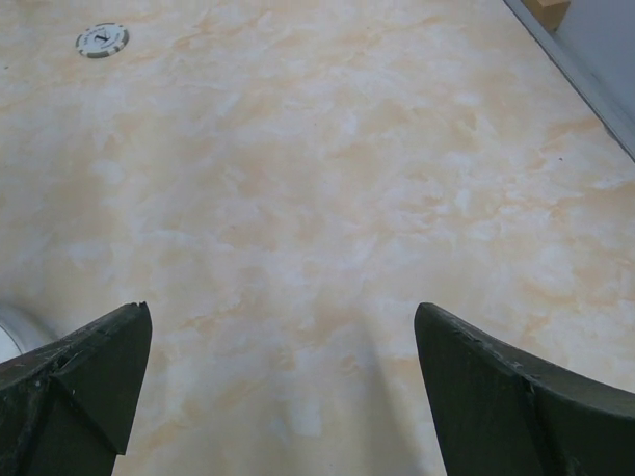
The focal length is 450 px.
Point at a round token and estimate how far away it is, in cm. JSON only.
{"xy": [102, 40], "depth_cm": 34.2}
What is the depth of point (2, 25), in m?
0.368
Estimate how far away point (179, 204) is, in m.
0.257
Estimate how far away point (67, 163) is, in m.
0.281
